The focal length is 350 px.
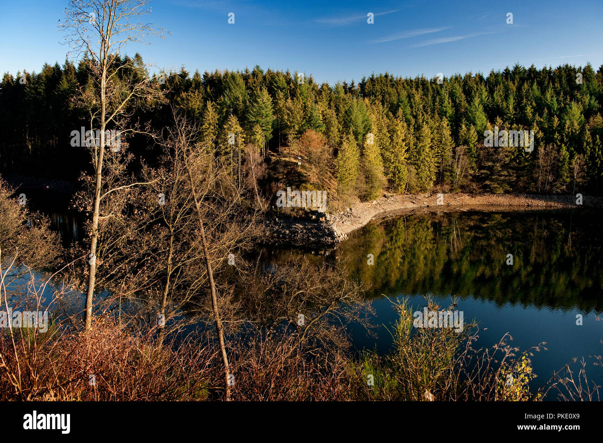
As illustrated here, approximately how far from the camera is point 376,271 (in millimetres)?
26062

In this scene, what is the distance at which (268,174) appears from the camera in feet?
147

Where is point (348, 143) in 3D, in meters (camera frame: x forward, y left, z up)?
(43.03, -5.72, 9.61)

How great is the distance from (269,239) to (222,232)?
323 inches

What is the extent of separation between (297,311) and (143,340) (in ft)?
38.9

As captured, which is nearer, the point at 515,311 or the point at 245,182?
the point at 515,311

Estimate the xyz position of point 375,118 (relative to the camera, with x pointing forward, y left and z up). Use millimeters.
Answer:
(55438, -11762, 16269)

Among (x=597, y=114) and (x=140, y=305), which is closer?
(x=140, y=305)

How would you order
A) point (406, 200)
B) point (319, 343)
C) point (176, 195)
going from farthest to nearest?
point (406, 200), point (319, 343), point (176, 195)

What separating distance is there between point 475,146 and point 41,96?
262 feet

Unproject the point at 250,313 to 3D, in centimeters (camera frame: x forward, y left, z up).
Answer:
(1803, 261, -472)

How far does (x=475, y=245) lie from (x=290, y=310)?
77.1ft

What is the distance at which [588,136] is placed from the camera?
50.1m

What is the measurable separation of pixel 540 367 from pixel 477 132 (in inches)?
2152

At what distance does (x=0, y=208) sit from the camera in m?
18.2

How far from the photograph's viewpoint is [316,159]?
40.6m

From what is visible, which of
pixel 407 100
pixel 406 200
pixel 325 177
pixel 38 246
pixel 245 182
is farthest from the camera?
pixel 407 100

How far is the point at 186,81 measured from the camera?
2724 inches

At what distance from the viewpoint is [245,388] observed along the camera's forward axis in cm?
577

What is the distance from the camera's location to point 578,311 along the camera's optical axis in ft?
64.3

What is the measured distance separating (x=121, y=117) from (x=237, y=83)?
5437 centimetres

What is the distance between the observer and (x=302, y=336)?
593 inches

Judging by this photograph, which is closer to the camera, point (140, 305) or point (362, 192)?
point (140, 305)
